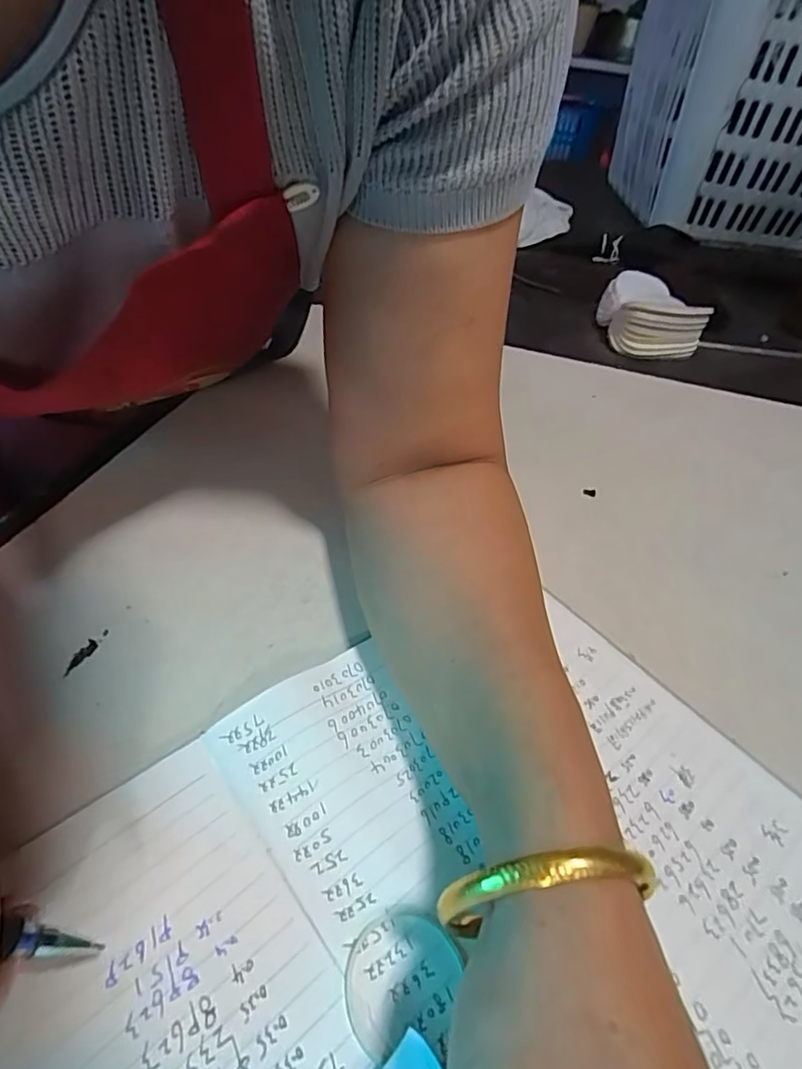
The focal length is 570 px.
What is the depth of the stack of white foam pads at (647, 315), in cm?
57.2
